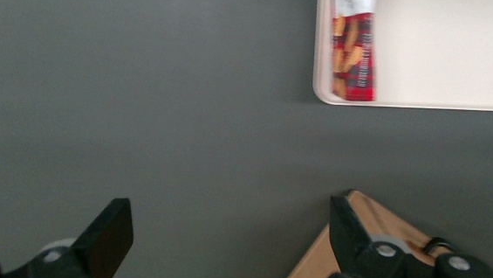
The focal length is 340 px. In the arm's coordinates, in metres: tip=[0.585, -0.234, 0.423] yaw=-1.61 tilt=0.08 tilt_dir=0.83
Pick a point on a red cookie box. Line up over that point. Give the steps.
Red cookie box: pixel (358, 22)
Spot straight below the gripper: (260, 95)
Error right in the picture ≈ 0.139 m
Error up in the picture ≈ 0.112 m
Picture right, in the arm's axes = (cos(yaw), sin(yaw)) = (cos(-1.61), sin(-1.61)) = (-0.039, -0.999)
Picture up, in the arm's axes = (-sin(yaw), cos(yaw)) = (0.999, -0.039)
Move = error right · picture right + error up · picture up = 0.139 · (-0.039, -0.999) + 0.112 · (0.999, -0.039) = (0.106, -0.143) m
New position = tip + move = (0.585, -0.234) + (0.106, -0.143) = (0.691, -0.377) m
Length of the move = √(0.106² + (-0.143)²) = 0.178 m
Already lined up (within 0.02 m)? 0.178 ≥ 0.02, so no
